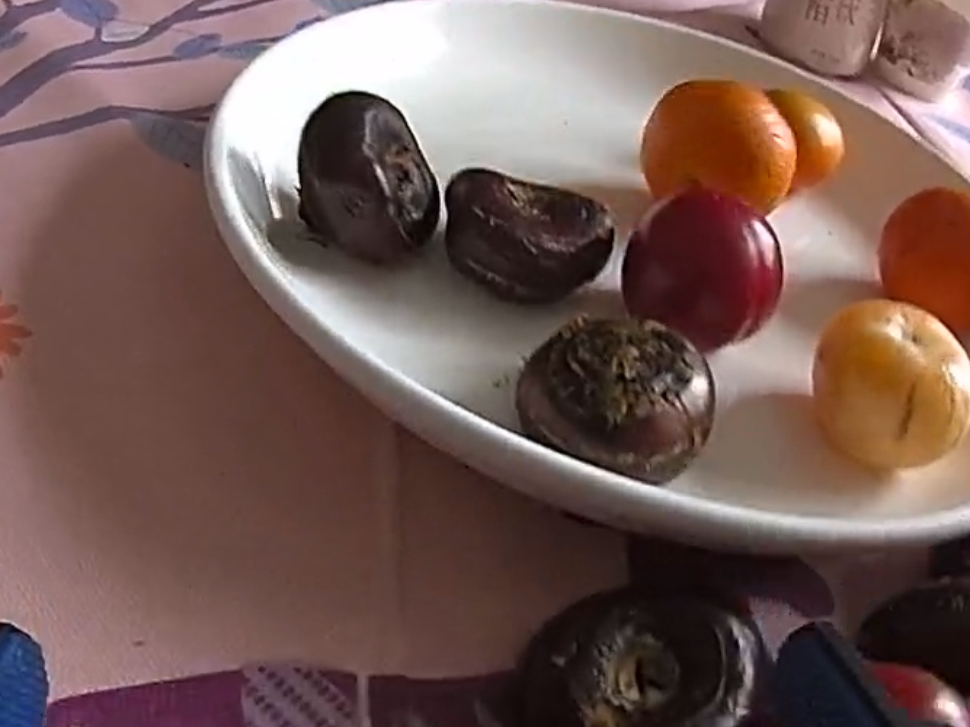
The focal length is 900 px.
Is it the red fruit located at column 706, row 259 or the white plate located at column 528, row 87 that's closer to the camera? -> The red fruit
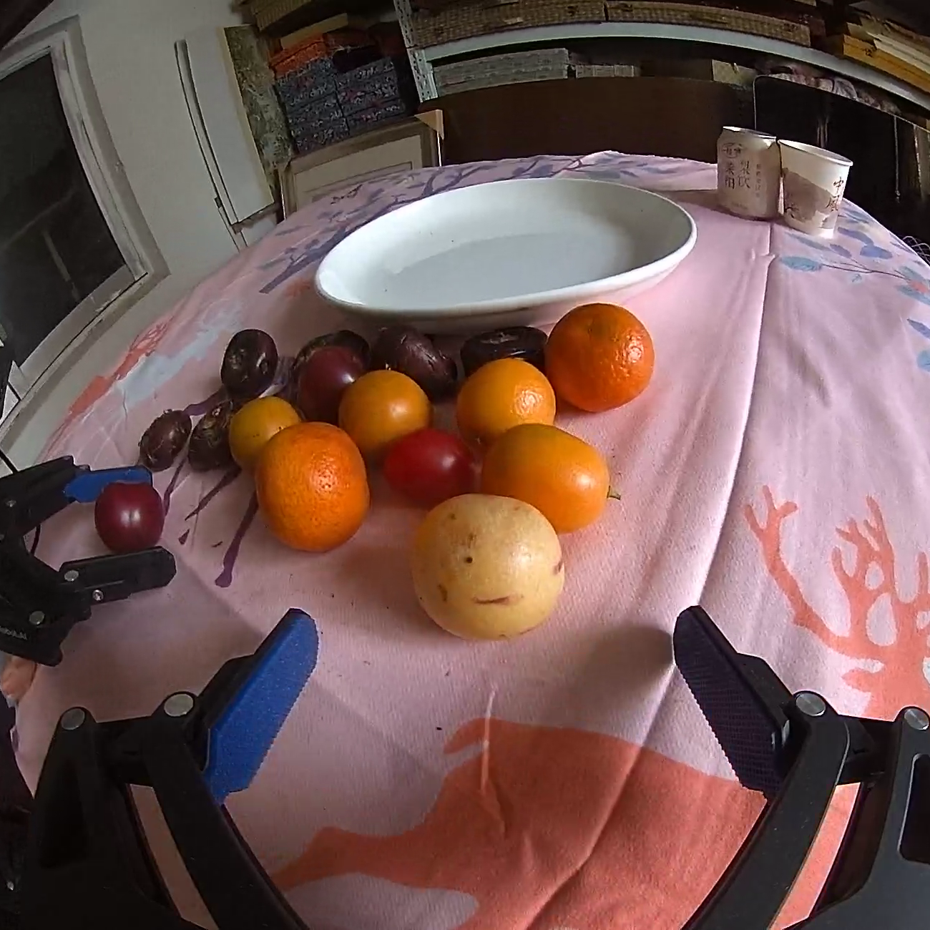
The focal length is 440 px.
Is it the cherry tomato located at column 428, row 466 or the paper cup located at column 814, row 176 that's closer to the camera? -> The cherry tomato
